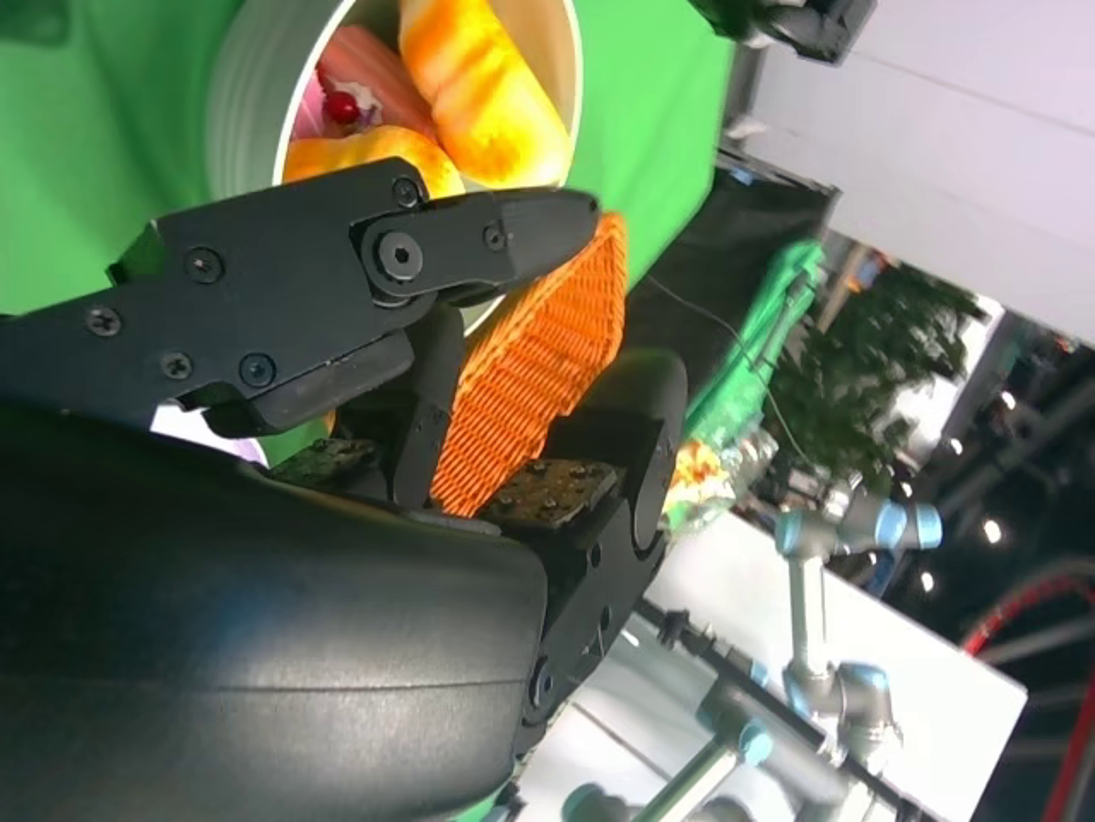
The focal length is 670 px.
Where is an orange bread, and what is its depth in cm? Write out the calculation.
Position in the image: (500, 127)
Opposite edges: (435, 120), (524, 63)
Size in pixels = √((524 - 435)² + (120 - 63)²) = 106 px
True size ≈ 4.2 cm
Depth = focal length · true size / size in pixels = 670 · 4.2 / 106 = 26.5 cm
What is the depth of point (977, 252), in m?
2.611
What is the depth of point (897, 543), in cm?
122.3
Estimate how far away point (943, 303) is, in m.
4.344
